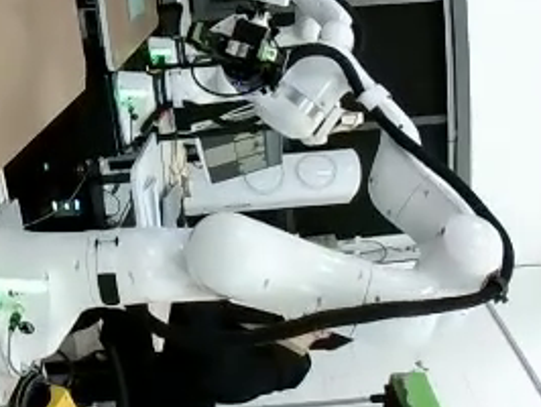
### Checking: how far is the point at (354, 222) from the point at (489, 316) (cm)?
123.9 cm

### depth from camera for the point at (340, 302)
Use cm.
94.8 cm

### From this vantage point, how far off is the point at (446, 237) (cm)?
98.5 cm

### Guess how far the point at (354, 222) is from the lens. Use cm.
528.1 cm

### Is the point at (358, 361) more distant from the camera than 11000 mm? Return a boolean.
false

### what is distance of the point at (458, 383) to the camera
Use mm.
3922 mm

